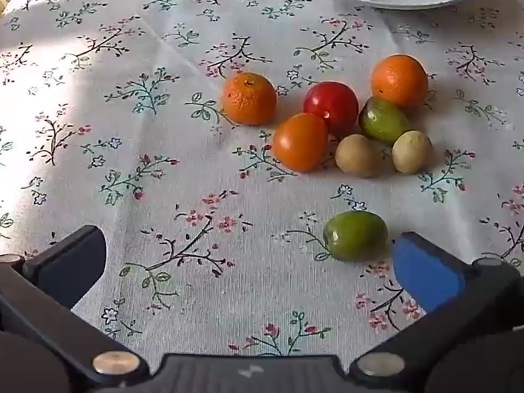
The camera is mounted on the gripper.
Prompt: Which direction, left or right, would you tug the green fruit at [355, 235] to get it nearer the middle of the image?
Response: Left.

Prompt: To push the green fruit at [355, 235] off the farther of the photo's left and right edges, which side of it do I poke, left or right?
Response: Right.

